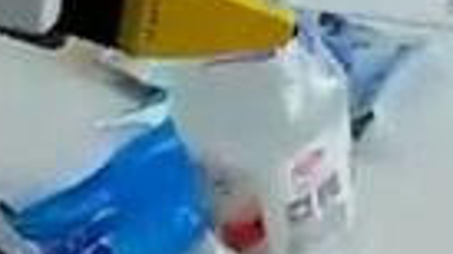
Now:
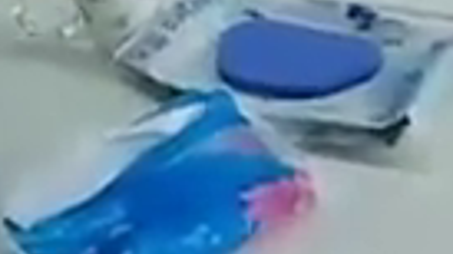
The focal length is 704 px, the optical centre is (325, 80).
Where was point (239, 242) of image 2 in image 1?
hidden
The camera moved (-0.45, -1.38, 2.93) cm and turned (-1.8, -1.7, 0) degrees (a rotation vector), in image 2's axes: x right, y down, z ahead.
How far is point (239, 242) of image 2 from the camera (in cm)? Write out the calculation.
Match in image 1: hidden, so can't triangulate
Estimated depth ≈ 32.8 cm
